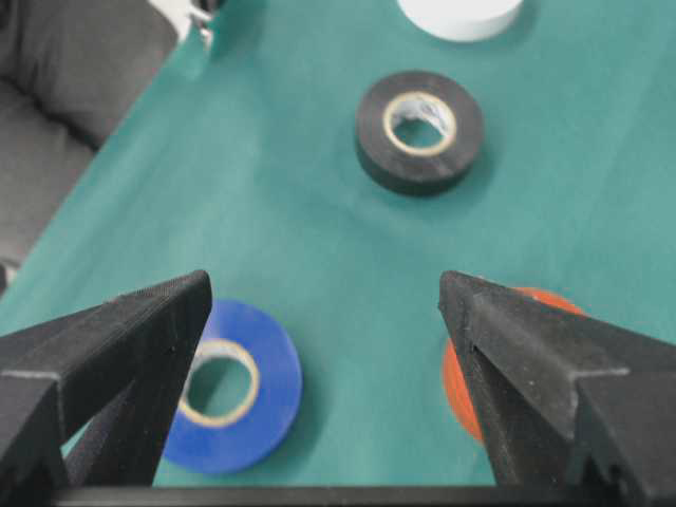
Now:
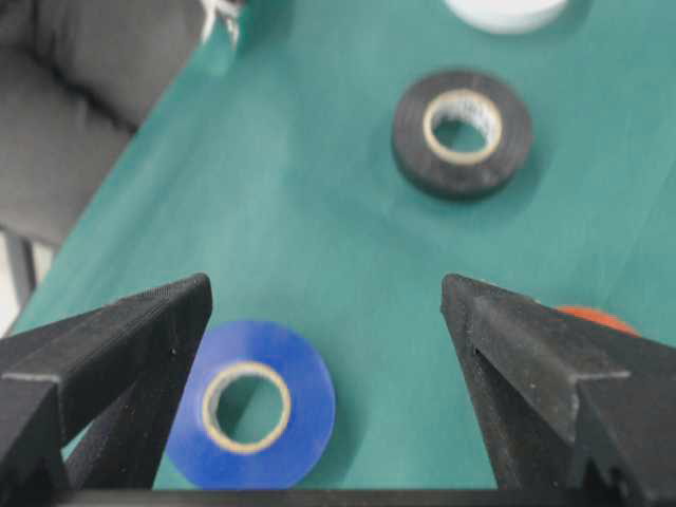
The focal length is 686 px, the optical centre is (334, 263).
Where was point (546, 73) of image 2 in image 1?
[498, 79]
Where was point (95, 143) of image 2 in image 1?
[74, 165]
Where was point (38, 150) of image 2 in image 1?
[18, 171]
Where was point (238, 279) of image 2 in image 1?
[209, 267]
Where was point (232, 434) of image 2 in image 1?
[203, 409]
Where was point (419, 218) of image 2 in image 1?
[381, 210]
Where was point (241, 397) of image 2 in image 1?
[212, 375]
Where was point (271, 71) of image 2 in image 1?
[241, 78]
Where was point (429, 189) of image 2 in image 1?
[389, 182]
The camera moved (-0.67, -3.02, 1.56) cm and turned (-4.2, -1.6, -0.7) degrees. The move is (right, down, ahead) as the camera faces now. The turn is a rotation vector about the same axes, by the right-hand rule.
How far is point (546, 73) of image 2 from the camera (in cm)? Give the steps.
Same point in image 1: (498, 79)
Lens distortion: small
With the camera's turn undone = (498, 79) rotated by (4.2, 1.6, 0.7) degrees = (525, 25)
Disparity in y = 25 − 73 = -48 px
Pixels from centre = 25 − 263 = -238 px
Depth = (focal length × move down − pixels from centre × move ahead) ÷ disparity = (686 × (-3.02) − (-238) × 1.56) ÷ (-48) = (-2071.72 − (-371.28)) ÷ (-48) = -1700.44 ÷ (-48) = 35.4 cm
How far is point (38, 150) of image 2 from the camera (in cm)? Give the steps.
Same point in image 1: (18, 171)
Lens distortion: small
With the camera's turn undone = (18, 171) rotated by (4.2, 1.6, 0.7) degrees = (39, 117)
Disparity in y = 117 − 150 = -33 px
Pixels from centre = 117 − 263 = -146 px
Depth = (focal length × move down − pixels from centre × move ahead) ÷ disparity = (686 × (-3.02) − (-146) × 1.56) ÷ (-33) = (-2071.72 − (-227.76)) ÷ (-33) = -1843.96 ÷ (-33) = 55.9 cm
